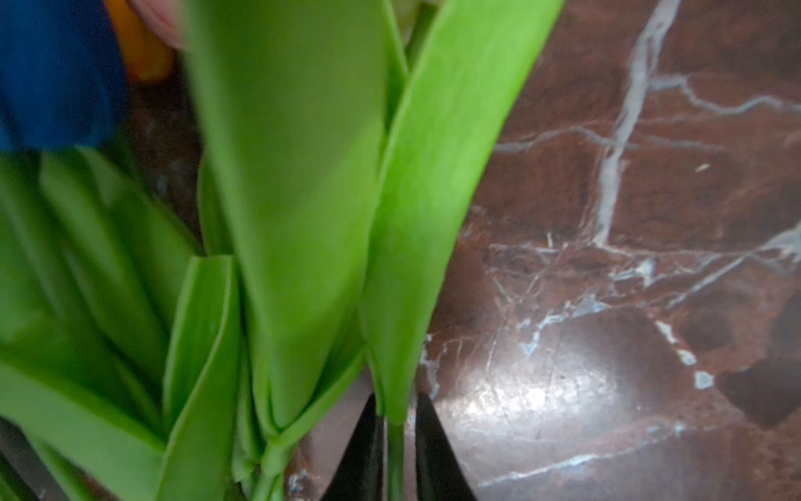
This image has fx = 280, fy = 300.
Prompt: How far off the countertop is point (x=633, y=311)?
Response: roughly 0.0 cm

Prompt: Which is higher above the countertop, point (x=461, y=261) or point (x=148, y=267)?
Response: point (x=148, y=267)

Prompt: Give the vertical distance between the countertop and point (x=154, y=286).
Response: roughly 2.4 cm

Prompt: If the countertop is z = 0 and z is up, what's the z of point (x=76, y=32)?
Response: roughly 4.1 cm

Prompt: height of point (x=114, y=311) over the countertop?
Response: roughly 3.0 cm

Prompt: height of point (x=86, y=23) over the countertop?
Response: roughly 3.9 cm

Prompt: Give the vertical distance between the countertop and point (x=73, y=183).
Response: roughly 3.5 cm

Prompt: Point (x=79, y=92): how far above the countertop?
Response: roughly 4.0 cm

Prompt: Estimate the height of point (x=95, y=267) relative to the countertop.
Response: roughly 3.3 cm

